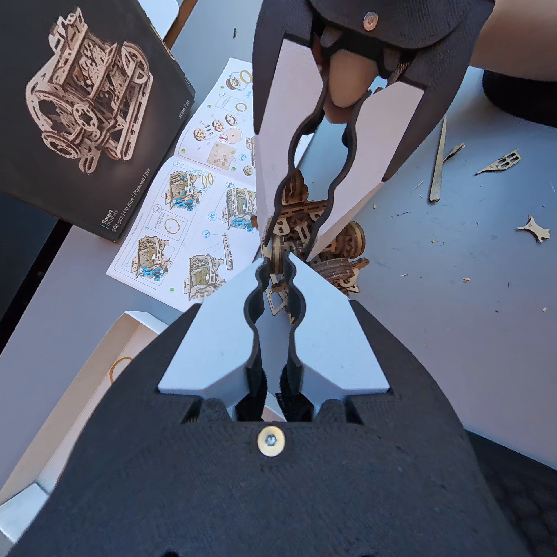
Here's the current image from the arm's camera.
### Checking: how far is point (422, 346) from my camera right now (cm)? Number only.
21.5

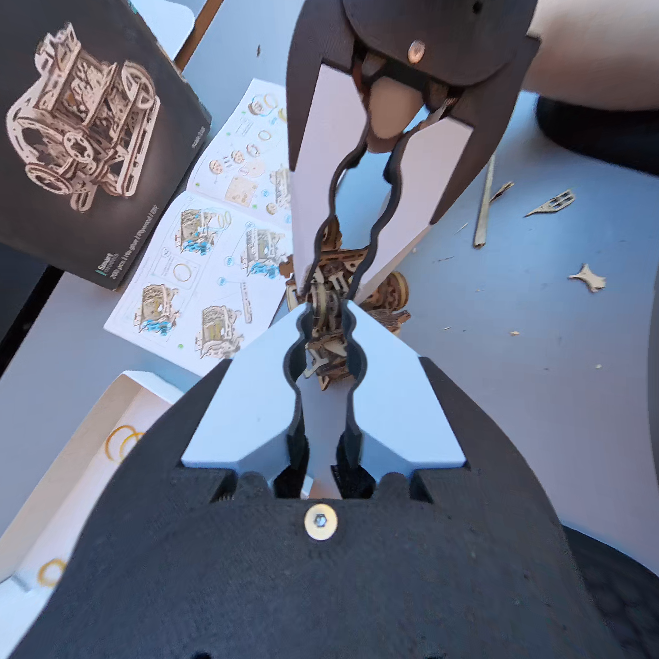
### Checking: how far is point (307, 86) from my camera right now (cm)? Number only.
11.5

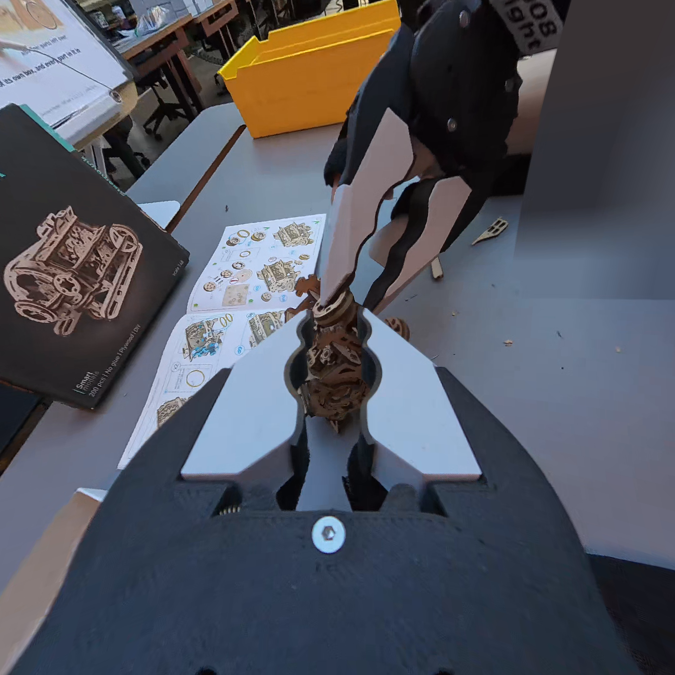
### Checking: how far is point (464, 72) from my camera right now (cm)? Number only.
14.2

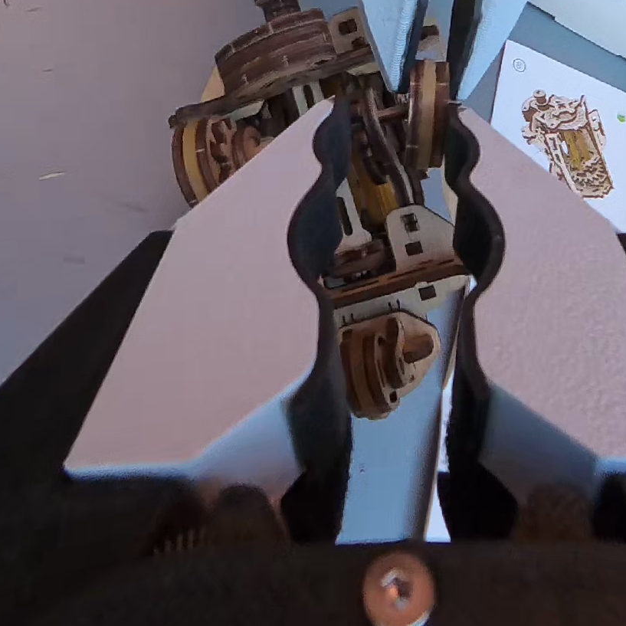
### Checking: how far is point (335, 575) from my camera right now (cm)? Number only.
5.8

